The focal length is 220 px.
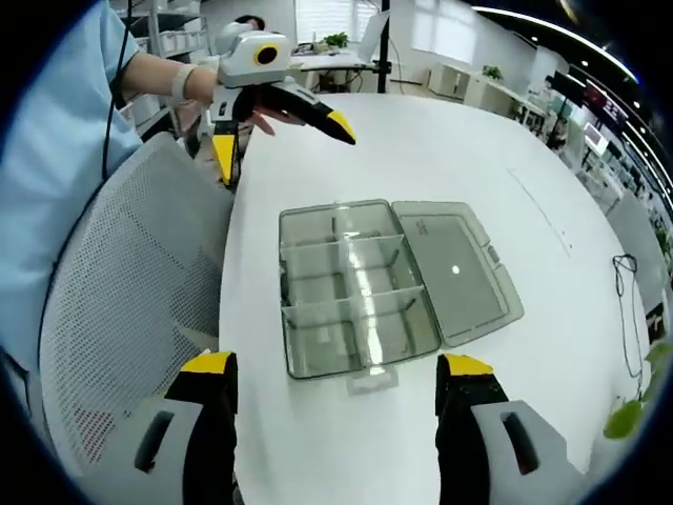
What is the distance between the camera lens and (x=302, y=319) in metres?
0.182

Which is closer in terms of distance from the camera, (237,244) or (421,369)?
(421,369)

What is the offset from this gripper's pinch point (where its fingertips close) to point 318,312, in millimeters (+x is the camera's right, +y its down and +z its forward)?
(-20, -17, 50)

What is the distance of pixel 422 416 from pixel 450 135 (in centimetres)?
56.8

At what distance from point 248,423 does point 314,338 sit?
4.12 inches

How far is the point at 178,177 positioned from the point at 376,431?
13.72 inches

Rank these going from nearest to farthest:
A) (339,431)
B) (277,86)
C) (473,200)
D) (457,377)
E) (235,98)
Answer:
(457,377), (339,431), (235,98), (277,86), (473,200)

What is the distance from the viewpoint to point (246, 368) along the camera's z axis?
17.4 centimetres

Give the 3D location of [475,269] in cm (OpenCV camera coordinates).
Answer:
(14.7, 1.3, 20.4)

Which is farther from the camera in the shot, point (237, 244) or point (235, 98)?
point (237, 244)

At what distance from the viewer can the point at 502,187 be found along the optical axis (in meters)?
0.328

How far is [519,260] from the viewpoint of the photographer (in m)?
0.238

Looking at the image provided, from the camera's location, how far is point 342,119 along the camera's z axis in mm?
225

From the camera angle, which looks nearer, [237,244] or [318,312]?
[318,312]

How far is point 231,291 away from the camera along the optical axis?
21.8 cm

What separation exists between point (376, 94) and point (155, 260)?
0.789m

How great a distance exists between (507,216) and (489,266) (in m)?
0.157

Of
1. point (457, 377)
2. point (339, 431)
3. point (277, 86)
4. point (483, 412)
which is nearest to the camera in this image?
point (483, 412)

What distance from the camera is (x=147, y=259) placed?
0.175m

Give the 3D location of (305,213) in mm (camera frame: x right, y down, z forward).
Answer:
(-32, -45, 220)

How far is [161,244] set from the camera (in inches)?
7.63

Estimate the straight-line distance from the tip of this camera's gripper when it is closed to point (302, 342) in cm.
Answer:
7.5

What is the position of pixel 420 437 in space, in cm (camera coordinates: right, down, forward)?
(7.2, 15.6, 13.7)

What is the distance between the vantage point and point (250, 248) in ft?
0.818

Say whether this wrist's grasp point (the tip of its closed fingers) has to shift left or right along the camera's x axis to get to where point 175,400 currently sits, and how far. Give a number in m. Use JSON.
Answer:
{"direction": "left", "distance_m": 0.090}

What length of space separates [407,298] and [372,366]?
0.226 feet

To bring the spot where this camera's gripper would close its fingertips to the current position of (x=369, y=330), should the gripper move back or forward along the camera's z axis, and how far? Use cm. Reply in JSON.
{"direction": "forward", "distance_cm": 7.0}
